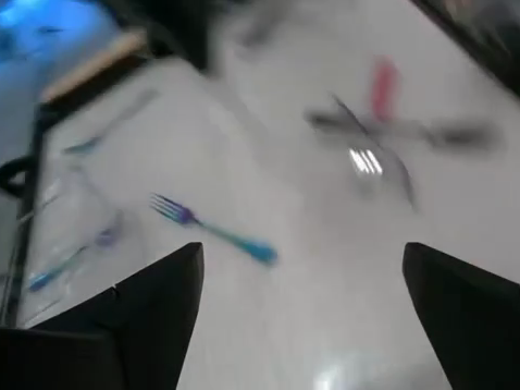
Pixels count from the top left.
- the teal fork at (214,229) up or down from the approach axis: down
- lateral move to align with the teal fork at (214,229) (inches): left: 3.4
